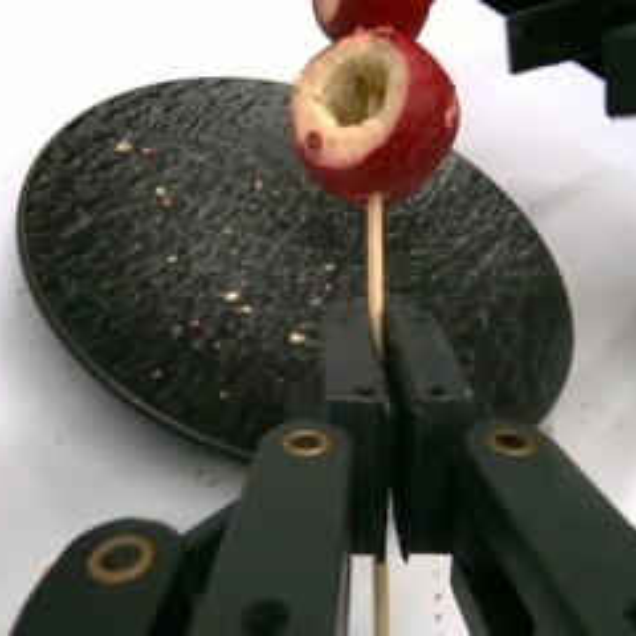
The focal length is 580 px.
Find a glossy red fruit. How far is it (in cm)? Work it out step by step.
Location: (374, 104)
Edges: (313, 177), (431, 58)
Span in pixels = √((431 − 313)² + (177 − 58)²) = 168 px
Actual span ≈ 2.6 cm
Distance = focal length × actual span / span in pixels = 580 × 2.6 / 168 = 9.0 cm
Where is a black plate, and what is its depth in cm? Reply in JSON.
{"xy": [189, 279], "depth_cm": 19.9}
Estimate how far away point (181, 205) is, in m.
0.223
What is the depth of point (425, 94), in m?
0.088
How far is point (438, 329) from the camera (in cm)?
9.5
